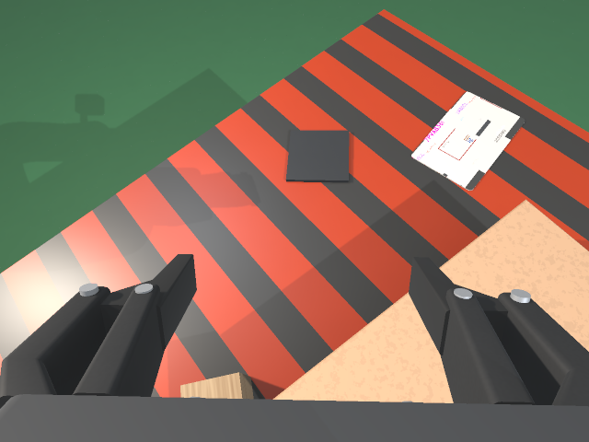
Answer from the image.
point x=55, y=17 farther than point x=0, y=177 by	14.3 inches
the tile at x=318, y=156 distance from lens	12.1 inches
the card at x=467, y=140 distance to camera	12.0 inches
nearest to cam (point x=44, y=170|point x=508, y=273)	Point x=508, y=273
